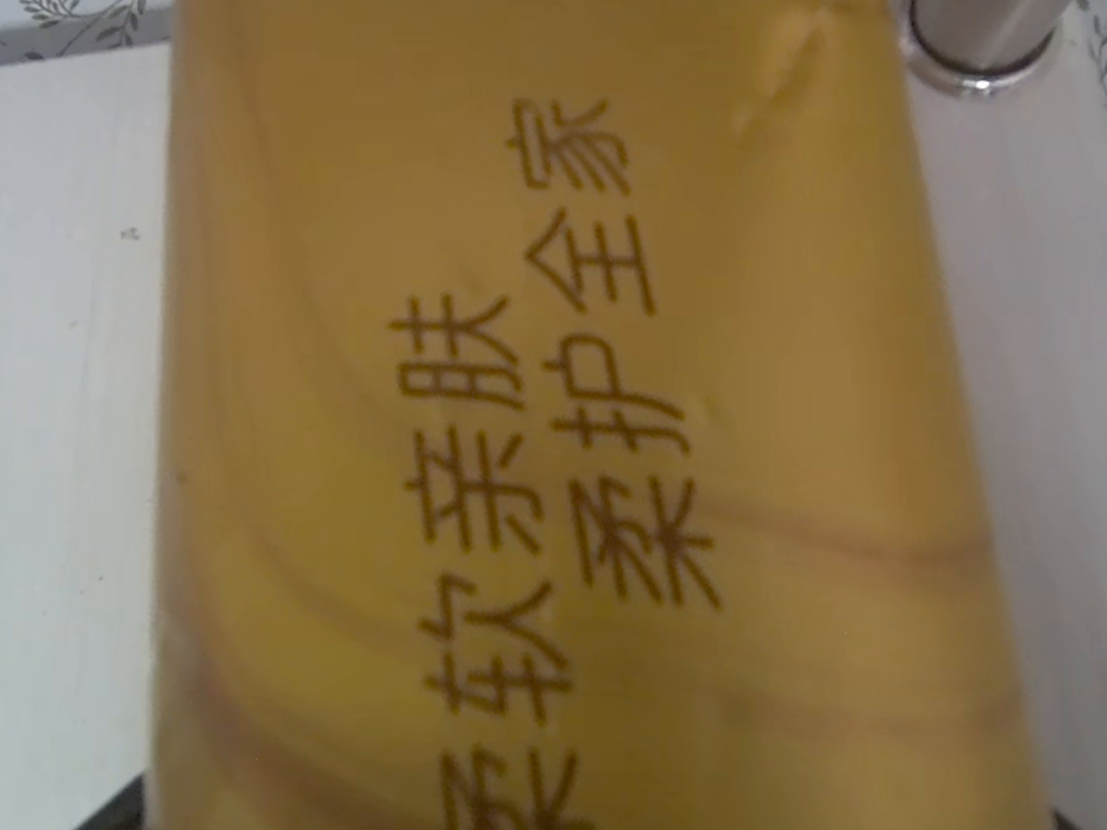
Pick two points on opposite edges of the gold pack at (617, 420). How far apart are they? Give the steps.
Actual span ≈ 7.0 cm
Opposite edges: (162, 420), (967, 420)
Apparent span = 967 - 162 = 805 px
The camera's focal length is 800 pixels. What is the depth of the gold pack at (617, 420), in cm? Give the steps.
Distance = focal length × actual span / apparent span = 800 × 7.0 / 805 = 7.0 cm
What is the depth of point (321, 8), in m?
0.079
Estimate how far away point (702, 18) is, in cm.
7.5
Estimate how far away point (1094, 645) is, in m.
0.127
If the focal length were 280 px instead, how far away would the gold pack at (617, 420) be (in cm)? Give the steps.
Distance = focal length × actual span / apparent span = 280 × 7.0 / 805 = 2.4 cm
